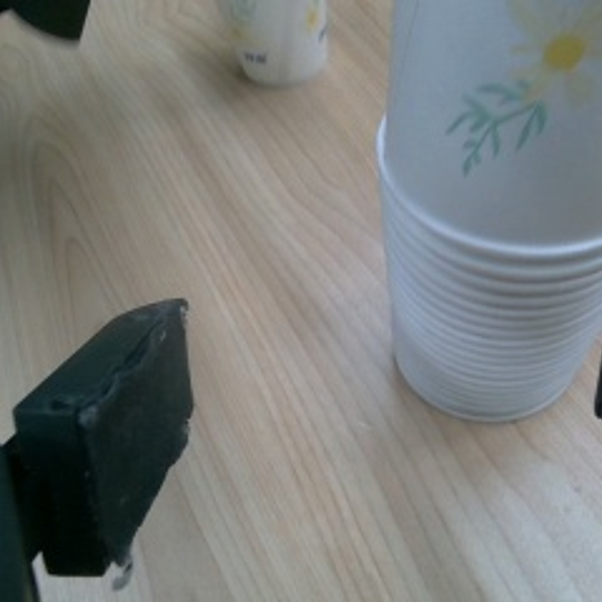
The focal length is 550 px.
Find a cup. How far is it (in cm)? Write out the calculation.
Pixel: (279, 28)
Edges: (234, 42), (327, 42)
Size in pixels = 327 - 234 = 93 px
Actual size ≈ 5.2 cm
Distance from the camera = focal length × actual size / size in pixels = 550 × 5.2 / 93 = 30.8 cm
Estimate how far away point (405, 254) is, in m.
0.14
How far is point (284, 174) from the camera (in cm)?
28.2
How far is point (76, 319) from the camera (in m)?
0.25
